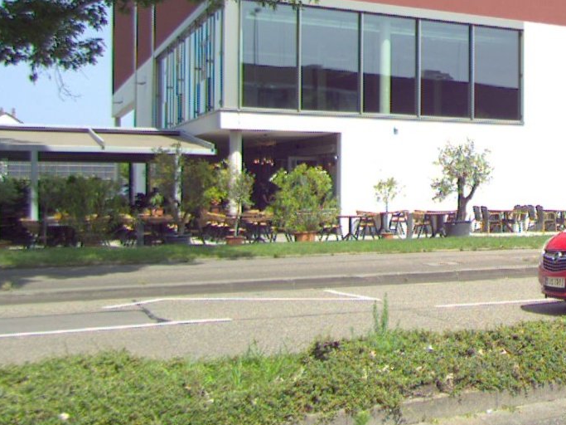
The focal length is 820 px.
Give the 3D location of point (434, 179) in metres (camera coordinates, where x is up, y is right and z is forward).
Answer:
(0.88, 4.27, 23.00)

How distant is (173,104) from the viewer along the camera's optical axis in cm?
3263

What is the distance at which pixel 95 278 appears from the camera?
13666 millimetres

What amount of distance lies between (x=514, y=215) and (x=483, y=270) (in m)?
13.6

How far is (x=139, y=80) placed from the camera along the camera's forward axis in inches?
1671

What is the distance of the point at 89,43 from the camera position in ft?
59.8

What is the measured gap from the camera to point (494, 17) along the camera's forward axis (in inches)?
1078

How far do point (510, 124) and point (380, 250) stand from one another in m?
12.9

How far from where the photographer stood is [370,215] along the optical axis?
26.4 m

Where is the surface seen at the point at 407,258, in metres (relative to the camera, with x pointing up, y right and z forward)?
(-0.85, 2.36, 15.56)

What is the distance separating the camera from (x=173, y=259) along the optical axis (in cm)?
1580

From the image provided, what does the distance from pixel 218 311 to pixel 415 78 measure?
18.5 m

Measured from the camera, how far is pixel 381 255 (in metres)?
16.0

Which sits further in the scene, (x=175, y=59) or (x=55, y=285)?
(x=175, y=59)

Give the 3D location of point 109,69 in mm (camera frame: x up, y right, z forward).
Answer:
(9007, -10787, 57099)

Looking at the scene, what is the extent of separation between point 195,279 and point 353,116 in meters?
13.7

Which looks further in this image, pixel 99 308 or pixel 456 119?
pixel 456 119

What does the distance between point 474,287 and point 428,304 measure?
2.08 m

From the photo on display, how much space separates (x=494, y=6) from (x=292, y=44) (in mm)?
7401

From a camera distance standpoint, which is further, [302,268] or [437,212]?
[437,212]

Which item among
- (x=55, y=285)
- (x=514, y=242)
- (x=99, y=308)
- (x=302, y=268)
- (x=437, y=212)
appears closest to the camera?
(x=99, y=308)

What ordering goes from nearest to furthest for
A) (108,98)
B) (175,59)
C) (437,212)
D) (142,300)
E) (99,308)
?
(99,308), (142,300), (437,212), (175,59), (108,98)

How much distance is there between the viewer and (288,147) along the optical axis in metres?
31.1
